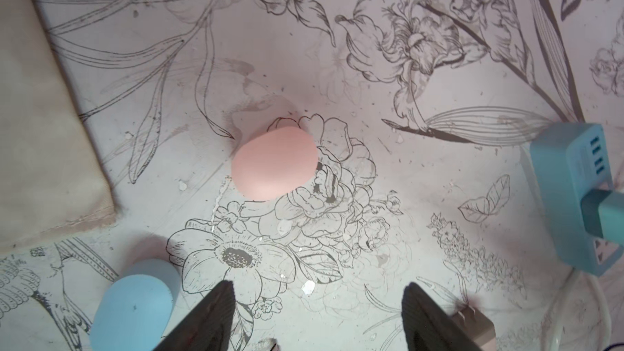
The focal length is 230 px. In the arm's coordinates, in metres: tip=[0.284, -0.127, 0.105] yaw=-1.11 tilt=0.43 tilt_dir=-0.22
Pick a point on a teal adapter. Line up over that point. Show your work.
Teal adapter: pixel (584, 208)
Where the gripper would land: (286, 214)
Error right in the picture ≈ 0.281 m
Error up in the picture ≈ -0.009 m (as if seen from straight overhead; perspective puts the point's pixel above the landing spot)
Picture right, in the arm's axes = (cos(yaw), sin(yaw)) = (cos(-1.11), sin(-1.11)) = (0.445, -0.896)
Picture up, in the arm's axes = (-sin(yaw), cos(yaw)) = (0.896, 0.445)
Move = error right × picture right + error up × picture up = 0.281 × (0.445, -0.896) + (-0.009) × (0.896, 0.445) = (0.117, -0.256) m
New position = tip + move = (0.284, -0.127) + (0.117, -0.256) = (0.401, -0.383) m
Length of the move = √(0.117² + (-0.256)²) = 0.281 m
Already lined up (within 0.02 m)? 0.281 ≥ 0.02, so no
